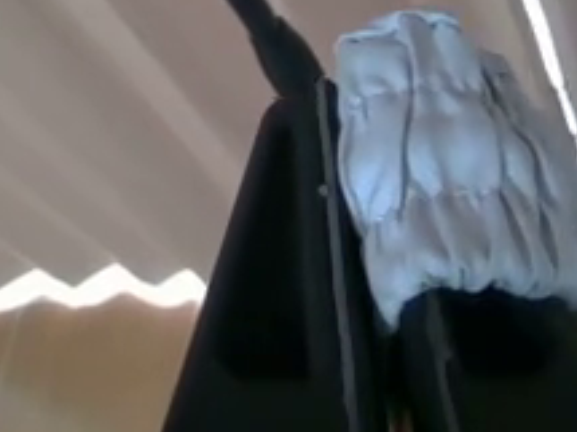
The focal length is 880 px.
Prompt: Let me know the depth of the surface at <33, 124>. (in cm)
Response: 108.8 cm

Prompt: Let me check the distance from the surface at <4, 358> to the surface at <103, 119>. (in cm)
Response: 77.7 cm

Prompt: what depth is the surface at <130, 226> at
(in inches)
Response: 51.4 in

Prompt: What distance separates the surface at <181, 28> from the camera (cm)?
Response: 89.4 cm

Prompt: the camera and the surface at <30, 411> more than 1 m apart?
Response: yep

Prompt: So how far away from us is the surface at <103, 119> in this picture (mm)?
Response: 1061 mm

